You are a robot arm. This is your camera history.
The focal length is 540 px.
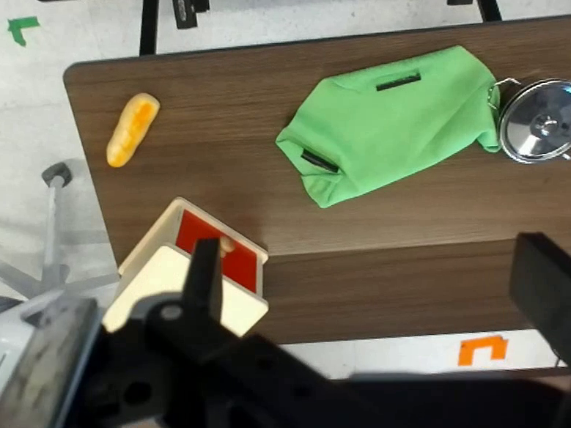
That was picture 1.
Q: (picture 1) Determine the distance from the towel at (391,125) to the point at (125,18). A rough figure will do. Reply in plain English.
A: Straight line: 89 centimeters.
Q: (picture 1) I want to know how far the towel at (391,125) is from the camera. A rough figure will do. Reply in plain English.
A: The camera is 62 centimeters from the towel at (391,125).
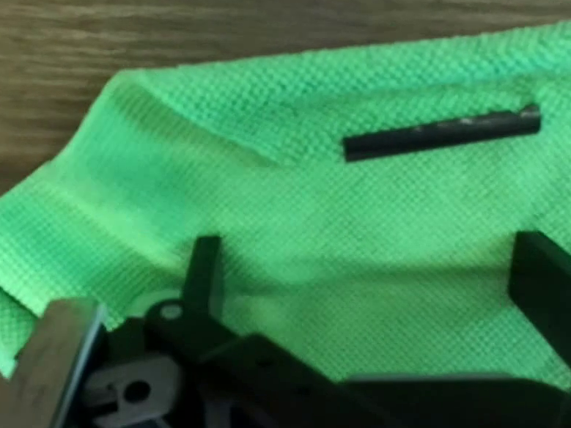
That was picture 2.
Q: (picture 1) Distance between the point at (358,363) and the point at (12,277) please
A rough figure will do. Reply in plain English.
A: Just about 111 centimeters.
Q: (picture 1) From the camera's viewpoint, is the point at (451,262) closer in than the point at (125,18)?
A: yes
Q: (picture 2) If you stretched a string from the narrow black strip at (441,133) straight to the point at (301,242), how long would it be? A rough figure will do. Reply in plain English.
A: Estimated: 5 centimeters.
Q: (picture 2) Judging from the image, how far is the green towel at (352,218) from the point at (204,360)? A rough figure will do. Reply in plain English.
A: Around 7 centimeters.
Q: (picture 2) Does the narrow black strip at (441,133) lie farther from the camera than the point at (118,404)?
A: yes
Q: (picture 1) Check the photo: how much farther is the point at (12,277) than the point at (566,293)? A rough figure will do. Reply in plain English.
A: By about 134 centimeters.
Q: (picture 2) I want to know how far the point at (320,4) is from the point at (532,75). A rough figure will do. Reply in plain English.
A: roughly 6 centimeters
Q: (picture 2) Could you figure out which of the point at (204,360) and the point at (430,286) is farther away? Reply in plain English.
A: I think the point at (430,286).
